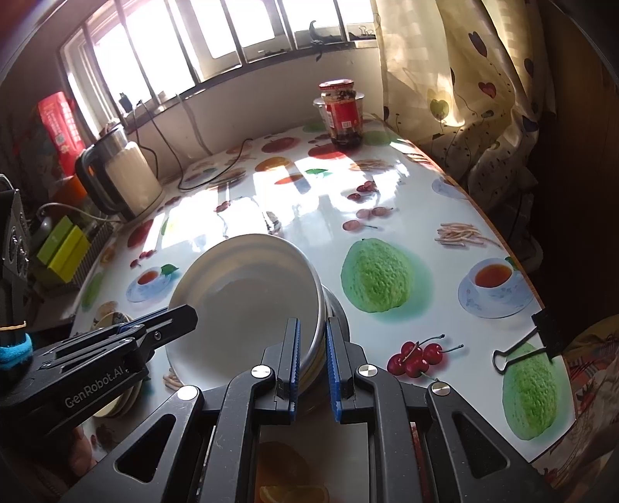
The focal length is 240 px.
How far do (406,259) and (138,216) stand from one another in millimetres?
567

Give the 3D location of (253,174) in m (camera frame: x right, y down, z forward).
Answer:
(-0.110, -0.173, 0.437)

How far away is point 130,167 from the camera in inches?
15.59

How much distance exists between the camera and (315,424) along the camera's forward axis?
15.4cm

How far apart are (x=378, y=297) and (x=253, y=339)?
0.390 ft

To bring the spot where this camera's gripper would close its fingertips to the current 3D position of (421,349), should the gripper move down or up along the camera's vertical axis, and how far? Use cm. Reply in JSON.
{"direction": "down", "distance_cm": 3.5}

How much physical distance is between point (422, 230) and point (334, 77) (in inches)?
20.74

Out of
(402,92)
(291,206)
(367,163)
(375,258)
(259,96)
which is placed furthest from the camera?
(259,96)

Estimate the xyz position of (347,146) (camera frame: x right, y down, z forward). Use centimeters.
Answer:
(7.4, -22.6, 41.8)

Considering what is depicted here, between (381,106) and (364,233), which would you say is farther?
(381,106)

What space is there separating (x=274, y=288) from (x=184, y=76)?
687mm

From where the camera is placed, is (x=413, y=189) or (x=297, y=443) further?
(x=413, y=189)

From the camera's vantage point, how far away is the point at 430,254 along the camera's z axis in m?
0.226

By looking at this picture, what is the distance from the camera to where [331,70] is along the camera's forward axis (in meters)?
0.478

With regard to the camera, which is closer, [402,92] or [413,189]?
[413,189]

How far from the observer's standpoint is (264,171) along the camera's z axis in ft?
1.414

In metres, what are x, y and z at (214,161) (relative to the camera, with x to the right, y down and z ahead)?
(-0.256, -0.273, 0.563)

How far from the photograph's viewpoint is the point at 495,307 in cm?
16.9

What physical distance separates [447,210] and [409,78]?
1.258ft

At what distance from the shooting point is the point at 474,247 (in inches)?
8.43

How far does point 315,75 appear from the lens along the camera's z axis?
1.598ft

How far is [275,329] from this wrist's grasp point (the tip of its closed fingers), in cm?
4.0

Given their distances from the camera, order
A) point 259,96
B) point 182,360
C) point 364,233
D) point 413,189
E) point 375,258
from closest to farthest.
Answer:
point 182,360 < point 375,258 < point 364,233 < point 413,189 < point 259,96

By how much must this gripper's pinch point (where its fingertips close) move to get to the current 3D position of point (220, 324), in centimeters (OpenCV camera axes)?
(-6.7, 0.9, 3.6)

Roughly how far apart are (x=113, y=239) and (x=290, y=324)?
2.000 ft

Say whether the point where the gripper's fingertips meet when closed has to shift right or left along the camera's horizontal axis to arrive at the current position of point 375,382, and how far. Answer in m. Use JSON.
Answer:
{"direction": "right", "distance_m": 0.021}

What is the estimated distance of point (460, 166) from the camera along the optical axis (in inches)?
16.90
